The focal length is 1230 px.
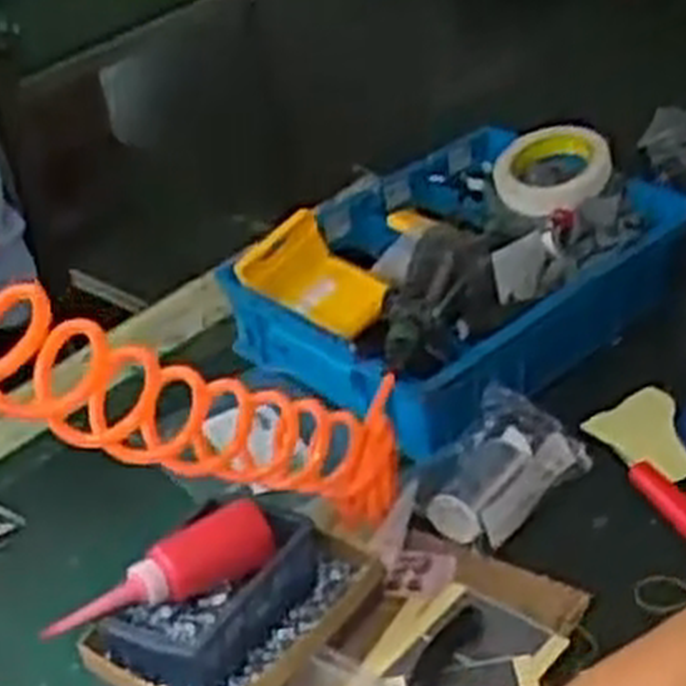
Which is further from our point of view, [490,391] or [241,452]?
[490,391]

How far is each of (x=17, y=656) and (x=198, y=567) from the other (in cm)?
15.1

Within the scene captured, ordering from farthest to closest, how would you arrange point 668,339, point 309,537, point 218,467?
1. point 668,339
2. point 309,537
3. point 218,467

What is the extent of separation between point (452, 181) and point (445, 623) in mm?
574

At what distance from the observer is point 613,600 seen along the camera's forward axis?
0.866 metres

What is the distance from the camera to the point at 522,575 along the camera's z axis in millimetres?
888

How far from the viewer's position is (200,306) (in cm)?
124.5

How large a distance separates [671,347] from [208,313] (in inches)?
18.11

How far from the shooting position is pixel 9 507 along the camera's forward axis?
3.290 feet

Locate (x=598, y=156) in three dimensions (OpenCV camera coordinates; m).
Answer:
(0.251, -0.182, 1.210)

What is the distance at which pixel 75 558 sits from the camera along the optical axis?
0.940m

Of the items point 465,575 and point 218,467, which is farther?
point 465,575

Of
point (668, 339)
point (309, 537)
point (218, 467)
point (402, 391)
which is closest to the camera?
point (218, 467)

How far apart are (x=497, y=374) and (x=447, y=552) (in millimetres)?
179

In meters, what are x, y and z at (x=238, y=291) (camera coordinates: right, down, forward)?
(-0.093, -0.045, 1.118)

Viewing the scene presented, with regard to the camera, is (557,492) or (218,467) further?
(557,492)

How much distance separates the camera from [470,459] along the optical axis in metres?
0.980

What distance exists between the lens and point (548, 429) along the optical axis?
0.994m

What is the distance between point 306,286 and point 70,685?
43.3 centimetres

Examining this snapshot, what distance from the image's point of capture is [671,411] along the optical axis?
1035 mm

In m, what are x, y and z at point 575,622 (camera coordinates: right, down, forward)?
(0.164, 0.196, 0.847)

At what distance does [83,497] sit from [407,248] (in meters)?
0.398

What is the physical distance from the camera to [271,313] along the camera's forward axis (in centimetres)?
108.9
